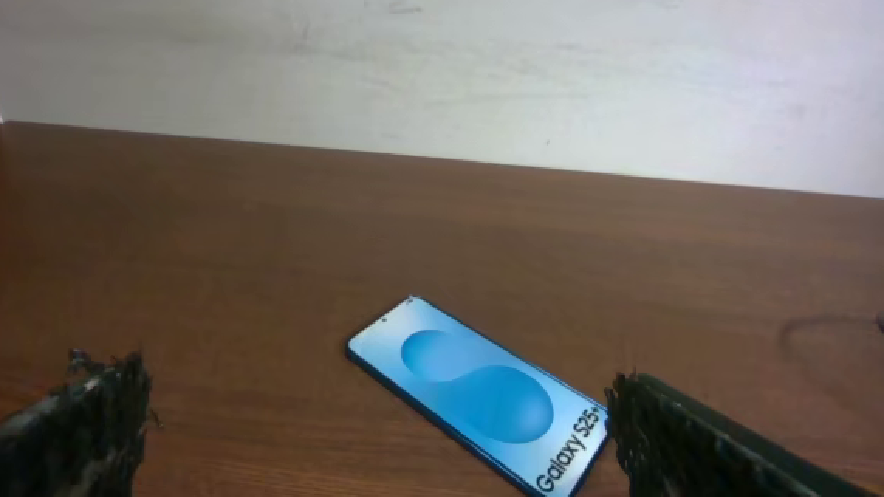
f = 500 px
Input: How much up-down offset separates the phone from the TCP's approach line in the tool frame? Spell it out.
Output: Down sixteen centimetres.
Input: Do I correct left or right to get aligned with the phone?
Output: Right.
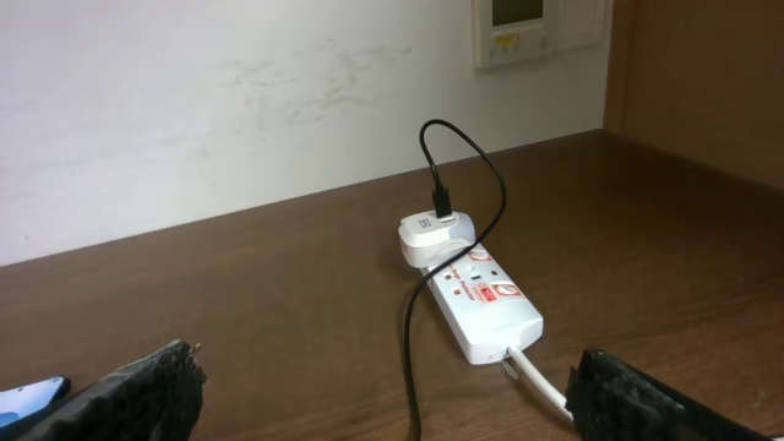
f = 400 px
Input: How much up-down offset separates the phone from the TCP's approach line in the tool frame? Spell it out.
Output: Down twenty centimetres.
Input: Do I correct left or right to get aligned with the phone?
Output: Left.
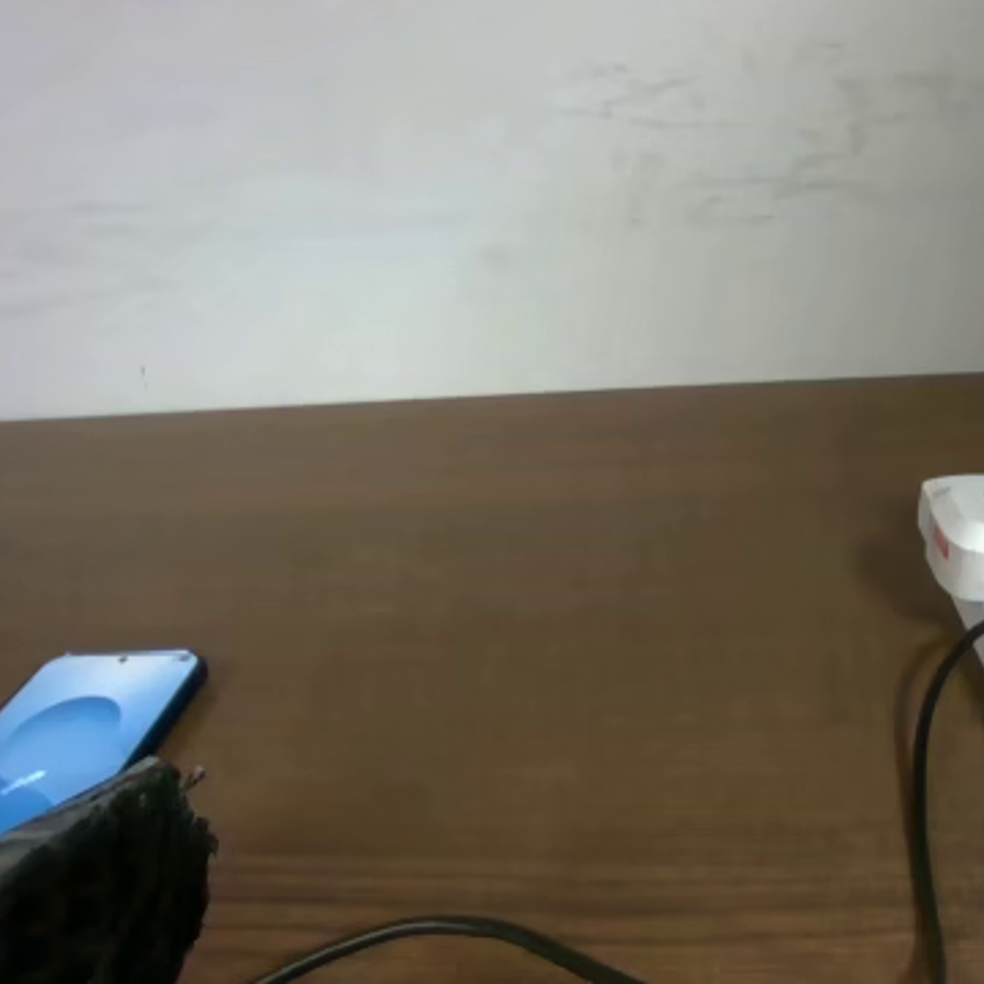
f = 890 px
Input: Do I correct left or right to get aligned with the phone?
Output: Left.
